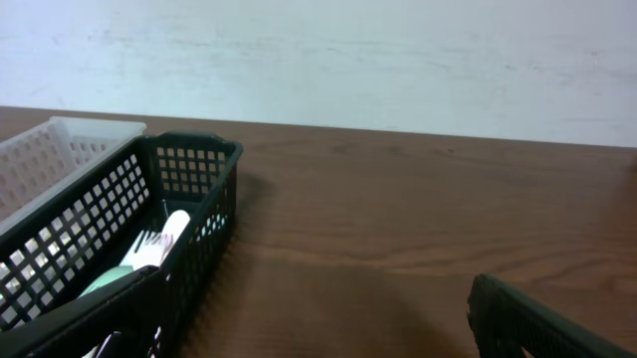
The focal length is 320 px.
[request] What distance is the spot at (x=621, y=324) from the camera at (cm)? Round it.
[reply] 28 centimeters
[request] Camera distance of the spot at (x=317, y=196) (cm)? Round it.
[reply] 43 centimeters
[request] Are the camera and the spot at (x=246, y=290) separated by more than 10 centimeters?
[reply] yes
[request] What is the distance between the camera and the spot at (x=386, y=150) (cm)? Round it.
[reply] 54 centimeters
